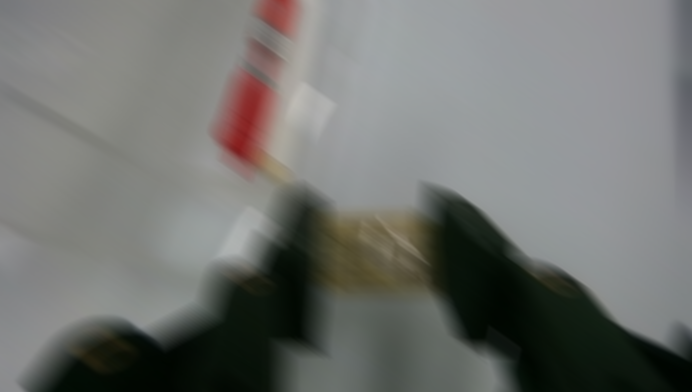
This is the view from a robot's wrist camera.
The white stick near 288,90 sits 7.0 inches from the camera.
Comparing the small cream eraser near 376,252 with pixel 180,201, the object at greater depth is pixel 180,201.
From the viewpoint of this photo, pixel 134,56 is 8.7 inches away.
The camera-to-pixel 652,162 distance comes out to 5.9 inches.
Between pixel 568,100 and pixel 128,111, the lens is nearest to pixel 568,100.
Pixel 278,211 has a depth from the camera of 6.3 inches.
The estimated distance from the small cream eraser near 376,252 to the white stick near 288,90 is 4.4 inches.
